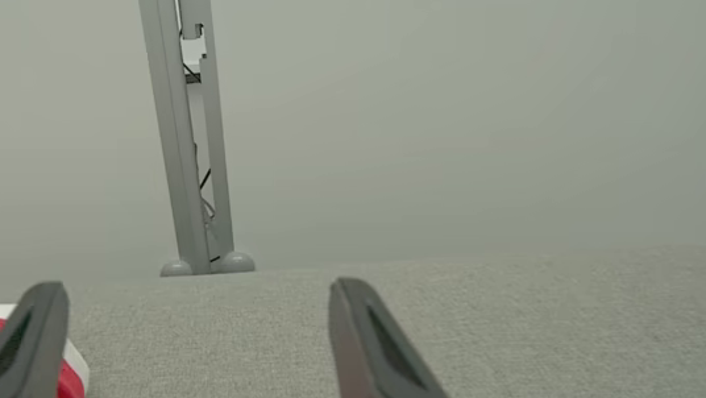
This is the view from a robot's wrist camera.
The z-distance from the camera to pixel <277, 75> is 27.4in.
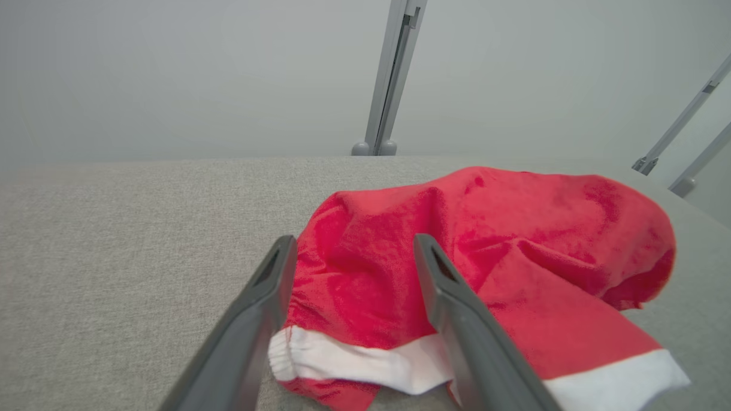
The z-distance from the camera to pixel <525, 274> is 5.1in.
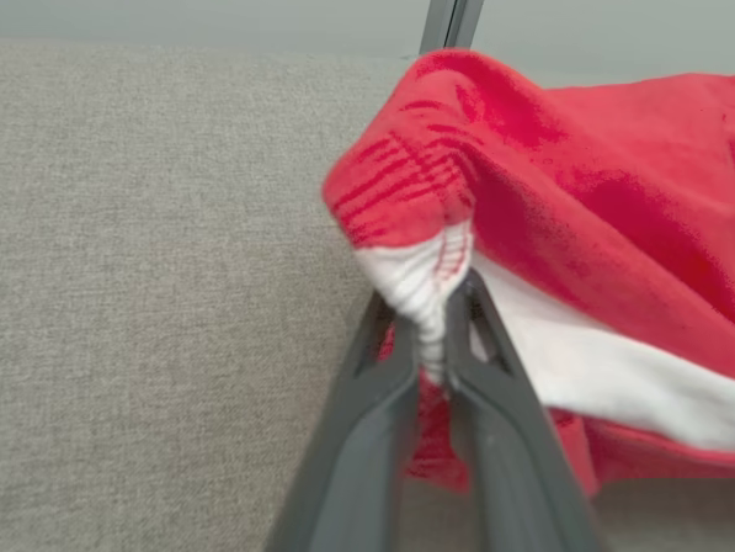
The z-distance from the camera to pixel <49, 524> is 5.7in.
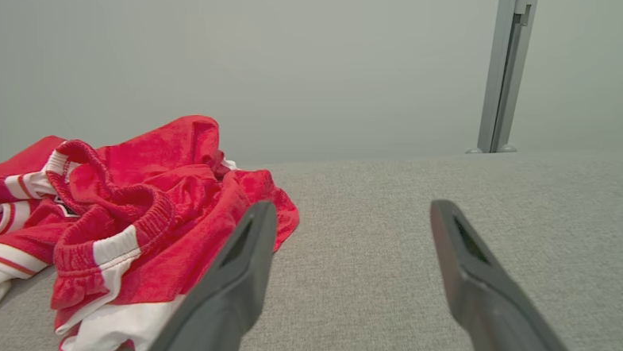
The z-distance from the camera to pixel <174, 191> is 11.9in.
